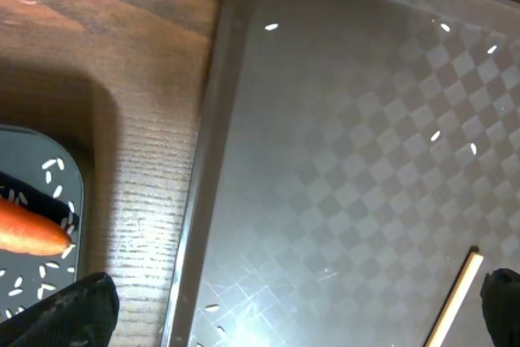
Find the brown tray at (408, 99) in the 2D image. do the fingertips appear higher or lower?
lower
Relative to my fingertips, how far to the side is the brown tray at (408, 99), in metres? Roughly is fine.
0.06 to the right
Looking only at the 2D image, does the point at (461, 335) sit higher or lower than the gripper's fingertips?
lower
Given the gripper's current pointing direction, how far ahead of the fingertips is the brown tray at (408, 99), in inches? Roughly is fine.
6
